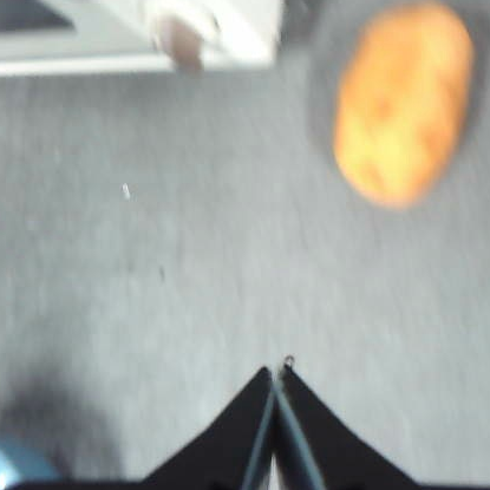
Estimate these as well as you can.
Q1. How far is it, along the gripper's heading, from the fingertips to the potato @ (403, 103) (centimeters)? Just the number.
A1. 16

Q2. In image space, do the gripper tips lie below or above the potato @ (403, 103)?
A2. below

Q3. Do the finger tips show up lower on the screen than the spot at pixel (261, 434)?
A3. no

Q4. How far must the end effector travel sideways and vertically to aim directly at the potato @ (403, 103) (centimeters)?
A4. 6 right / 6 up

